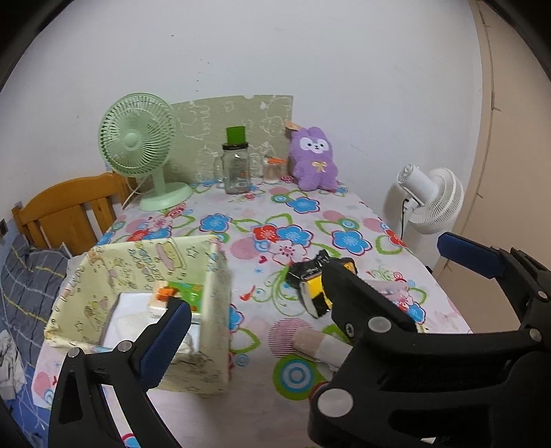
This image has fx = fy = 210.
Please report the distance between the lens and the green pack @ (184, 289). Answer in inches. Leave out the unit.
9.5

Please report the distance between the lens and the surface at (144, 282). Answer in inches. Leave out the unit.
9.8

Please report the distance between the lens and the surface at (435, 350). Answer in inches. Leave out the unit.
1.5

Please report the distance between the lens and the surface at (318, 361). Answer in inches. Leave out the unit.
8.1

Please report the distance between the lens and the surface at (262, 120). Answer in inches. Leave out the unit.
23.3

